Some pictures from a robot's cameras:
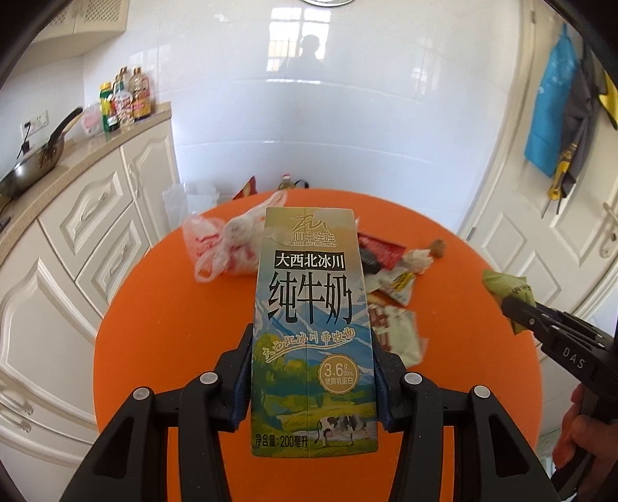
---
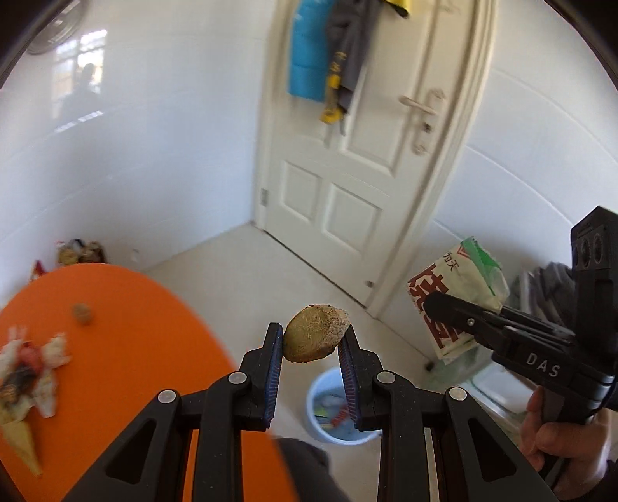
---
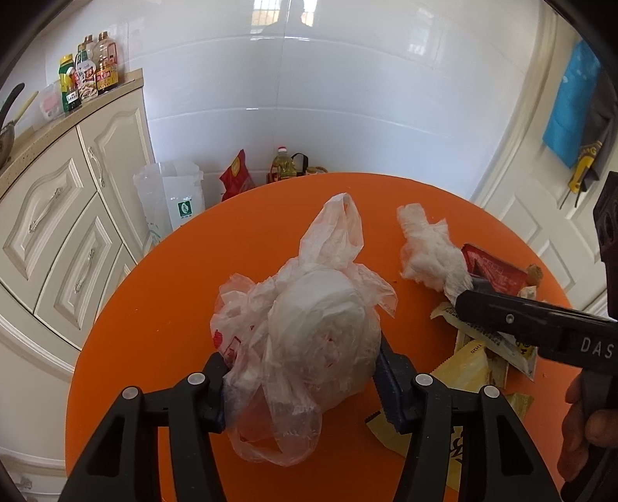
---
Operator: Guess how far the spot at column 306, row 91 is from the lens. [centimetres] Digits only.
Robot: 65.3
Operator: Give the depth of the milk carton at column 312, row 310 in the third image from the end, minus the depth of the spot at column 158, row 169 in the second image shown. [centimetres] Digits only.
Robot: -74.4
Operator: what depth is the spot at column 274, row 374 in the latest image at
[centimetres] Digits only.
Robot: 7.9
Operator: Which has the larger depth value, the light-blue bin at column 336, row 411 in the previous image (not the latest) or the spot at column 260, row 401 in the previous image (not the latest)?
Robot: light-blue bin at column 336, row 411 in the previous image (not the latest)
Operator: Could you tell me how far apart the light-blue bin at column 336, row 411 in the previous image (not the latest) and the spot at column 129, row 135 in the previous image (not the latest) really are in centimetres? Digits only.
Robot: 132.8
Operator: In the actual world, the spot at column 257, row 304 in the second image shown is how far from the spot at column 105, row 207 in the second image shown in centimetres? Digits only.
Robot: 82.9
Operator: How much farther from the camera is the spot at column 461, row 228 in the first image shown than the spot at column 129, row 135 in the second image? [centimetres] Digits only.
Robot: 37.6
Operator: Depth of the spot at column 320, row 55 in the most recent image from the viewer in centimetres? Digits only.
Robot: 55.2
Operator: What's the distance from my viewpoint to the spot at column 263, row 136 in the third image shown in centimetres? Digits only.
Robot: 79.0
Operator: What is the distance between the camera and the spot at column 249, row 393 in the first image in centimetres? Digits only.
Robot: 7.8
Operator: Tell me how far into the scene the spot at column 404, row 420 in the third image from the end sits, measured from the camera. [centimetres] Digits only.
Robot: 5.8
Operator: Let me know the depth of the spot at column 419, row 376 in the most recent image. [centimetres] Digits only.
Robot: 7.3
